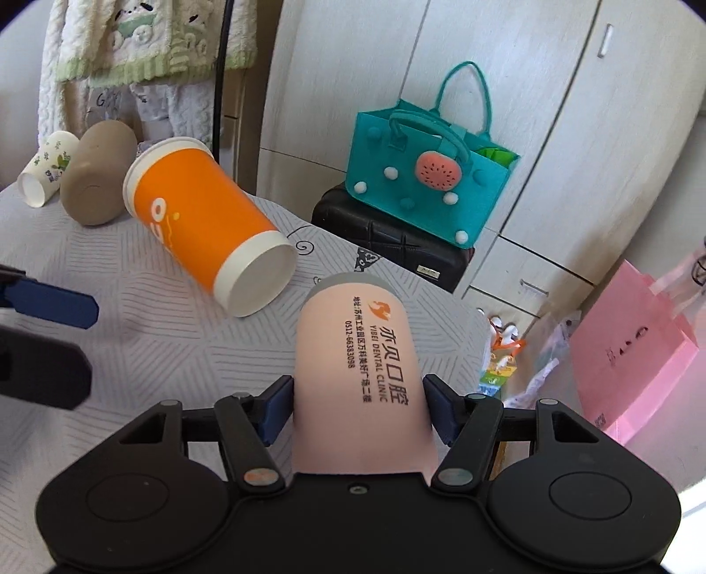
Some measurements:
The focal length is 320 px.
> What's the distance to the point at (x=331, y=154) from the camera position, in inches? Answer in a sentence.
Relative to the camera, the point at (x=331, y=154) sits at a depth of 30.7 inches.
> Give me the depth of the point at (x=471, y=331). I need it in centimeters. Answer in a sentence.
Looking through the camera, the point at (x=471, y=331) is about 25.5 centimeters away.
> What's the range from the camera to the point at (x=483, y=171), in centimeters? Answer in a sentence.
The point at (x=483, y=171) is at a depth of 50.4 centimeters.
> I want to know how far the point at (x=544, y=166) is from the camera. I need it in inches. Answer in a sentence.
Relative to the camera, the point at (x=544, y=166) sits at a depth of 24.3 inches.
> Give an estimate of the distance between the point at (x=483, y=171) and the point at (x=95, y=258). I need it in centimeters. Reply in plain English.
Straight-line distance, the point at (x=483, y=171) to the point at (x=95, y=258): 56.3 centimeters.
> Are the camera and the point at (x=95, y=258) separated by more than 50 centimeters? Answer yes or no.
no
